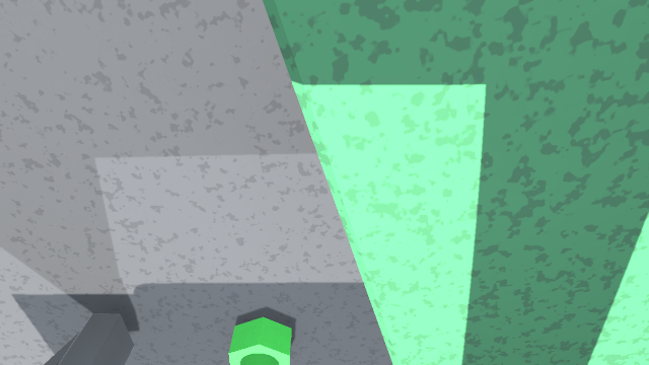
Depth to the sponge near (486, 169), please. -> Around 35 millimetres.
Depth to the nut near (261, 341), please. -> Around 97 millimetres.
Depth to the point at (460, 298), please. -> Around 45 millimetres.
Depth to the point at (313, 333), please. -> Around 107 millimetres.
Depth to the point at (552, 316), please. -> Around 47 millimetres.
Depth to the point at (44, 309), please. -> Around 101 millimetres.
